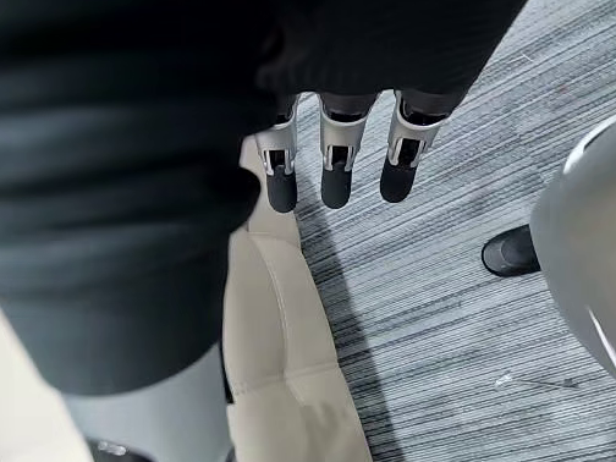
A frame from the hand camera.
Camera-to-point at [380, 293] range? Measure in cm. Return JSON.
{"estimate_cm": 61.8}

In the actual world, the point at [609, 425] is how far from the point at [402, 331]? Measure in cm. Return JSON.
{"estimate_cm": 28.4}

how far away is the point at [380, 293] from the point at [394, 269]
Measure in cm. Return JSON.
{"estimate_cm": 4.7}

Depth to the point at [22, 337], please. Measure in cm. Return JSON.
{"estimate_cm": 5.5}

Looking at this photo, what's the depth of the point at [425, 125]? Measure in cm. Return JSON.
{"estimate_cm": 12.8}

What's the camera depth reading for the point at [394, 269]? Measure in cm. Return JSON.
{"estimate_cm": 61.2}

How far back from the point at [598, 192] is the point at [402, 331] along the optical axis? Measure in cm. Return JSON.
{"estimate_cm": 41.9}

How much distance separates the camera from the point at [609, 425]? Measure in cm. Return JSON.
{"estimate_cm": 46.3}

